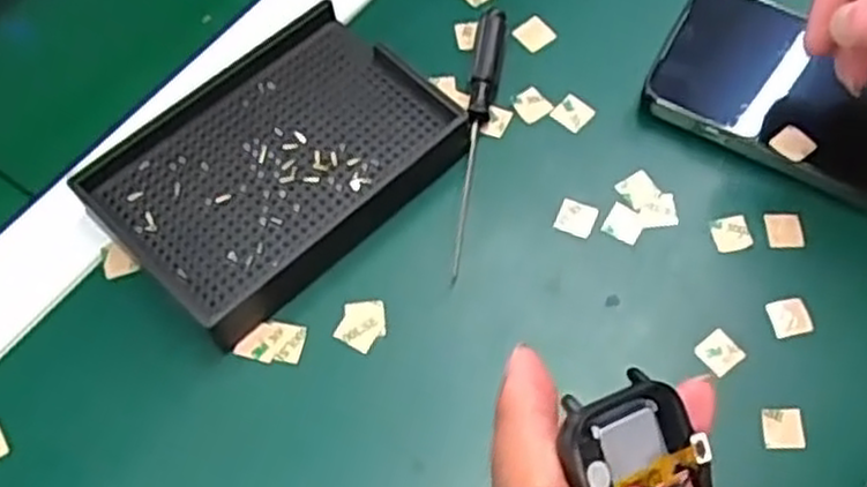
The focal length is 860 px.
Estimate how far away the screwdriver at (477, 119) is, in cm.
37.0
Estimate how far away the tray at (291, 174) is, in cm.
35.7
